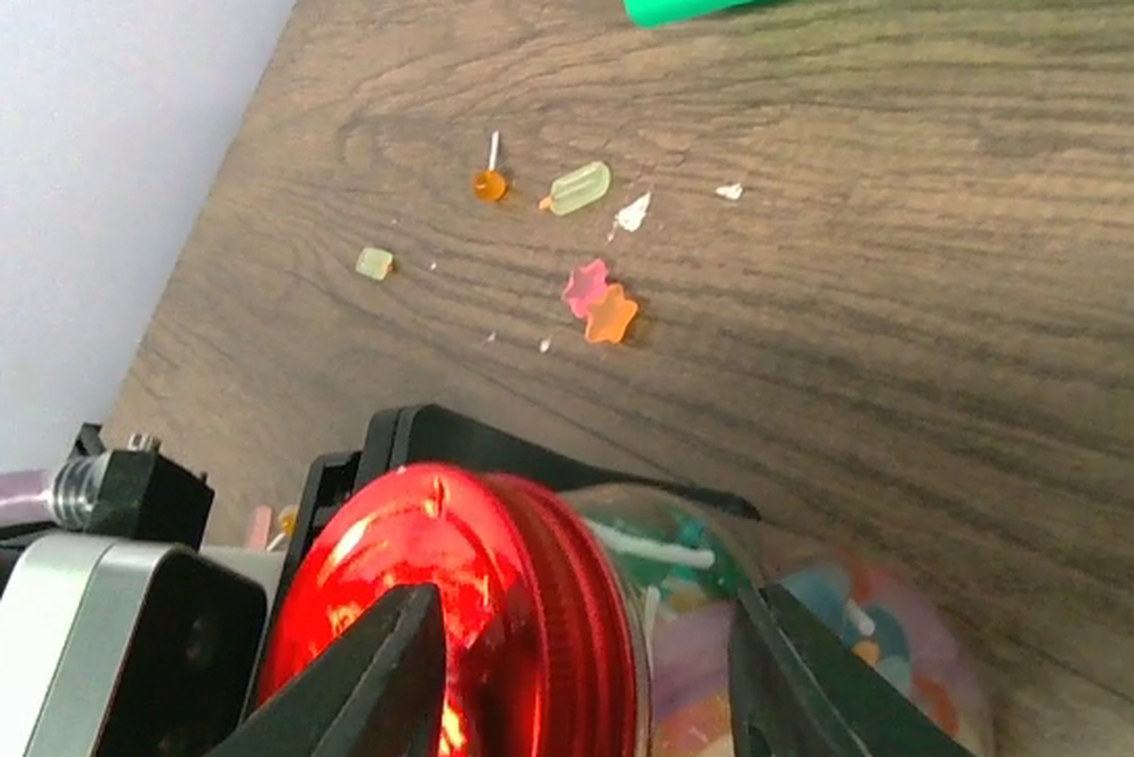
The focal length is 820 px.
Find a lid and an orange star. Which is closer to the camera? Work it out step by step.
Lid: at (536, 753), depth ~ 8.6 cm
Orange star: at (613, 311), depth ~ 28.5 cm
Compare the depths: 8.6 < 28.5
Closer to the camera: lid
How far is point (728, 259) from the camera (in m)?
0.263
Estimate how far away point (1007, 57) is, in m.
0.218
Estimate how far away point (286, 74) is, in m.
0.639
